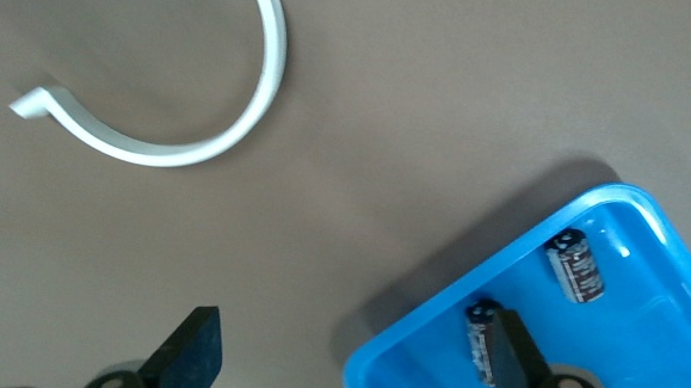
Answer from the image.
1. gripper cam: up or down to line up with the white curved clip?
up
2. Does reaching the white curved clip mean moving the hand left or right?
left
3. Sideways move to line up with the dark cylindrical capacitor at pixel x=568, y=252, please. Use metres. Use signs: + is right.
0.138
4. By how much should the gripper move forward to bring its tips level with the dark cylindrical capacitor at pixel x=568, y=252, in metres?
0.157
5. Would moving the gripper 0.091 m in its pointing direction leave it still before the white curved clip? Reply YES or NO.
YES
